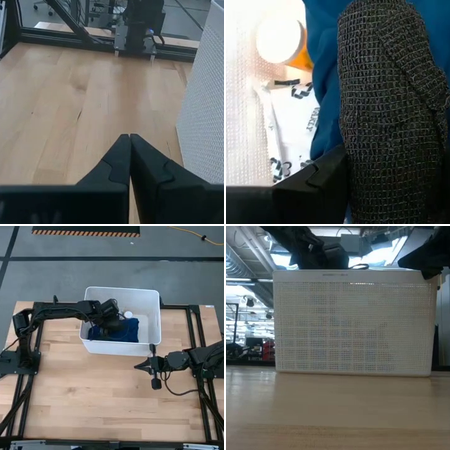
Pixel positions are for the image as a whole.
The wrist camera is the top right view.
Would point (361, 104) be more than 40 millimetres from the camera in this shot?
yes

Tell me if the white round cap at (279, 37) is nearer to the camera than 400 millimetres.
yes

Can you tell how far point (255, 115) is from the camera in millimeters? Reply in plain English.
210 millimetres or so.

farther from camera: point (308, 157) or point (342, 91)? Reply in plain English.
Point (308, 157) is farther.

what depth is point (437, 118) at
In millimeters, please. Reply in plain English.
The depth is 77 millimetres.

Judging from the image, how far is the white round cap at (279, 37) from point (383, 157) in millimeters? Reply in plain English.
It comes to 150 millimetres.

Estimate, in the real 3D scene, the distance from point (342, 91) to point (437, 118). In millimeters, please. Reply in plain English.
It comes to 42 millimetres.

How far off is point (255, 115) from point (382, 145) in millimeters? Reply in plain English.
About 164 millimetres apart.

